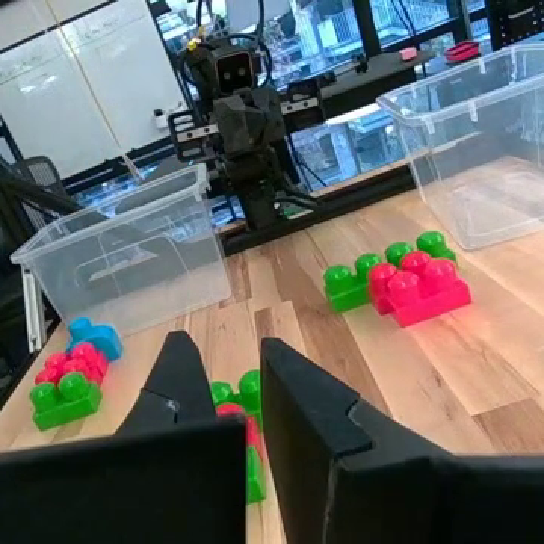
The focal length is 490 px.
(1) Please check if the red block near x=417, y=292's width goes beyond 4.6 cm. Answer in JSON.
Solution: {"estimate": true}
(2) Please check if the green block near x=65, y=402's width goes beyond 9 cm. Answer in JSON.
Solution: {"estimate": false}
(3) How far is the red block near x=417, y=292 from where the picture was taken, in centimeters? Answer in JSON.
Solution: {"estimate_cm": 41.2}
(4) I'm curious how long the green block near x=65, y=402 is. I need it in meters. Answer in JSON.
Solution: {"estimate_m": 0.066}
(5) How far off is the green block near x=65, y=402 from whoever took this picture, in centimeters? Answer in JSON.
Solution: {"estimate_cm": 47.9}
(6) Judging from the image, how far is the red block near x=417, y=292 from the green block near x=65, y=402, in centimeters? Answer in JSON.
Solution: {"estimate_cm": 34.3}
